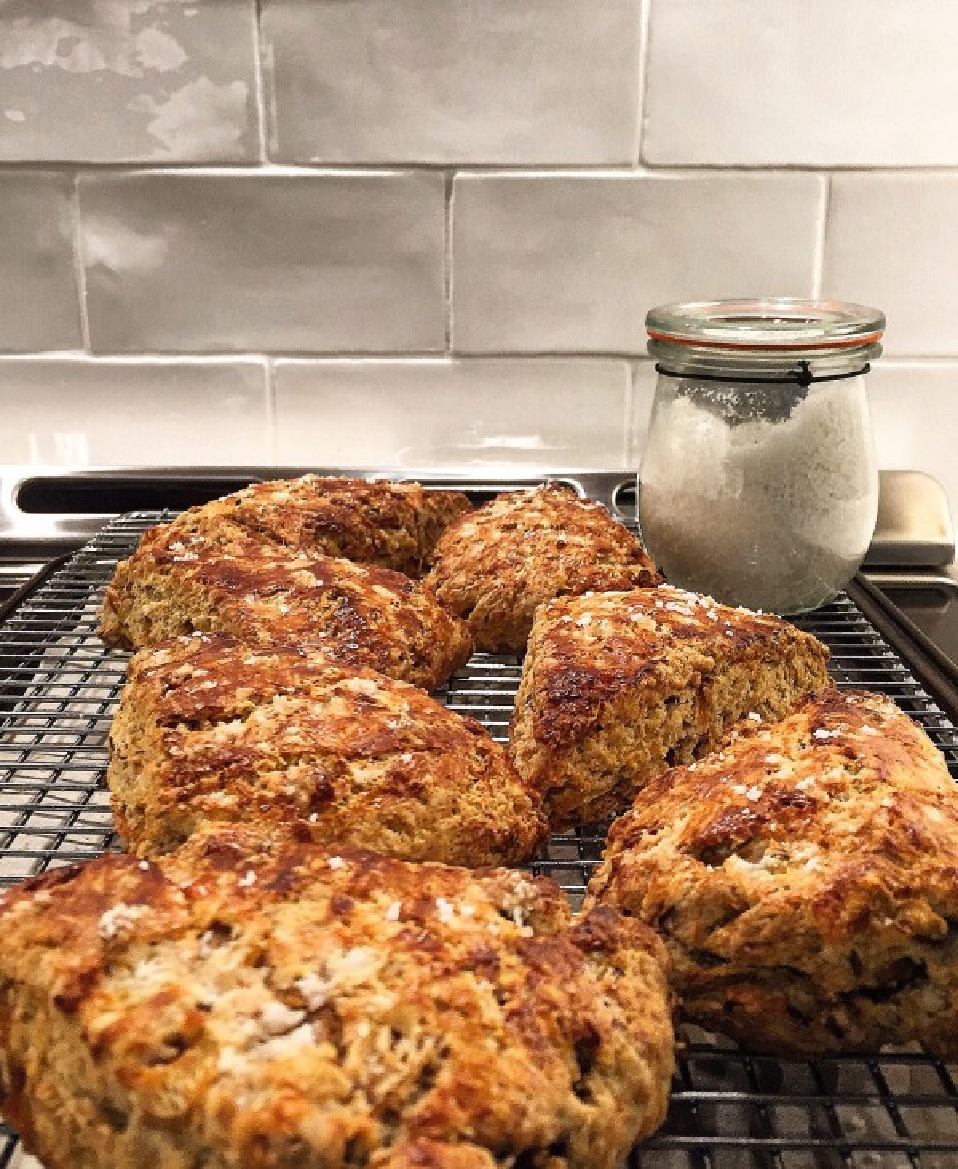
### Distance of the white subway tile near (x=265, y=261) from the lens?
a: 25.4 in
b: 97.0 in
c: 189.4 in
d: 49.7 in
a

### Distance of the glass jar near (x=760, y=449) from the lens?
a: 12.6 in
b: 7.5 in
c: 35.6 in
d: 21.2 in
d

### Distance of the point at (x=291, y=588) from the lens?
a: 32.7 in
b: 52.7 in
c: 85.1 in
d: 20.3 in
d

### Distance of the glass jar lid near (x=767, y=326) from the lens?
a: 5.9 in
b: 11.1 in
c: 21.2 in
c

### Distance of the scone near (x=308, y=756) from the lens?
a: 33.5 in
b: 16.9 in
c: 66.3 in
d: 131.4 in
b

